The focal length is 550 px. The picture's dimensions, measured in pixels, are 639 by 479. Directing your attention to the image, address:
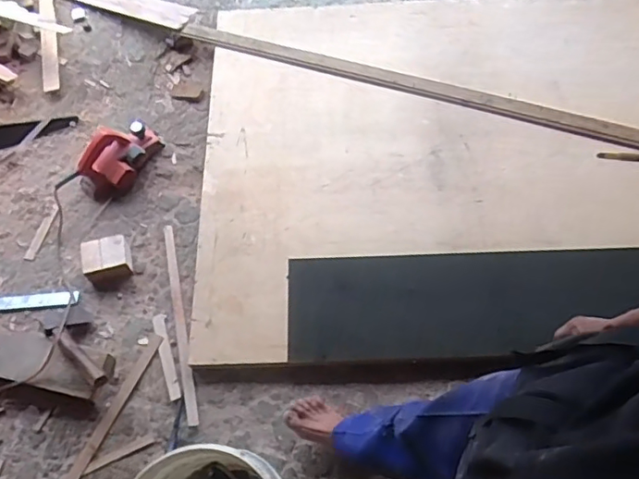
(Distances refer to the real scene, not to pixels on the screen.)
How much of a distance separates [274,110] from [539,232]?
82.6cm

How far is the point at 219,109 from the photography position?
1.63 meters

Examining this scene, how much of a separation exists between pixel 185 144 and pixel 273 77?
0.34 metres

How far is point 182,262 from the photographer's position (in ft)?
4.96

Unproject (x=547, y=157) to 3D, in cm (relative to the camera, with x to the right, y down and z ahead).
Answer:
(64.7, -23.1, 155.7)

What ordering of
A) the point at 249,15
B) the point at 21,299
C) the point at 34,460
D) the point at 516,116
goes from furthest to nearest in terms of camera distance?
the point at 249,15
the point at 516,116
the point at 21,299
the point at 34,460

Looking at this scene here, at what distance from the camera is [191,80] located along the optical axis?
1.77 meters

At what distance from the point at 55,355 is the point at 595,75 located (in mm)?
1725

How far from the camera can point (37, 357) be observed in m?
1.34

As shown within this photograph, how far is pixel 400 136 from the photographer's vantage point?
1582mm

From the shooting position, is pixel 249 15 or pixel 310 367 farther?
pixel 249 15

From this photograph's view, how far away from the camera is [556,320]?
4.466 ft

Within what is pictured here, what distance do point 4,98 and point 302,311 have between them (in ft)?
3.89

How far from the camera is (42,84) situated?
1.76 metres

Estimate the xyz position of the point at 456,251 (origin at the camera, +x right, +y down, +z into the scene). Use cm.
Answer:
(36.4, 3.3, 146.0)

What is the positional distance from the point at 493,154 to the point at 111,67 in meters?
1.23

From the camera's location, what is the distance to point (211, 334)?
1367 mm

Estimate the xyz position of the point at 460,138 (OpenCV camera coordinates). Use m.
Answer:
(0.403, -0.290, 1.576)

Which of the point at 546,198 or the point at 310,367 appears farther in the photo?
the point at 546,198

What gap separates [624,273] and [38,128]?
1724mm

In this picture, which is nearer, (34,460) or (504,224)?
(34,460)

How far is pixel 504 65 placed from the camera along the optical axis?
1.73 meters

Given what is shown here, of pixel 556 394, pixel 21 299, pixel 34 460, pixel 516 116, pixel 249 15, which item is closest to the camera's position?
pixel 556 394
